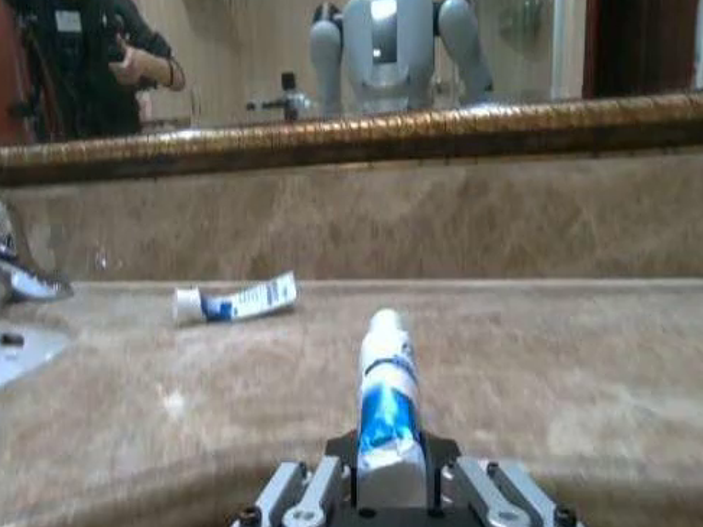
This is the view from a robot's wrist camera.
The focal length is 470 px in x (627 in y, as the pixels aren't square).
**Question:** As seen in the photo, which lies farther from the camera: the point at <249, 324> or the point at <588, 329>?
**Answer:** The point at <249, 324>

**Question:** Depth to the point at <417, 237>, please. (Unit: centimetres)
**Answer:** About 67.2cm

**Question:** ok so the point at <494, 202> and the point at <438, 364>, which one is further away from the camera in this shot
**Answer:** The point at <494, 202>

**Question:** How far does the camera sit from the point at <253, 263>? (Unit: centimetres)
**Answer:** About 73.5cm

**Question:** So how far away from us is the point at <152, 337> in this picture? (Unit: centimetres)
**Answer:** About 55.8cm

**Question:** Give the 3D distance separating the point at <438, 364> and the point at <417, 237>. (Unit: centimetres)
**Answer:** About 26.0cm

